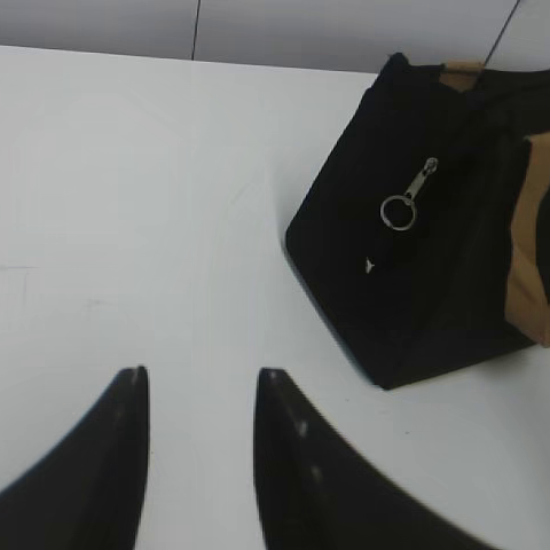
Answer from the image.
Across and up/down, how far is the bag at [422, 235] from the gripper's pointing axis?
124 mm right, then 26 mm down
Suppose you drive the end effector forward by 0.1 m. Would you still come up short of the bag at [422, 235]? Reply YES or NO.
YES
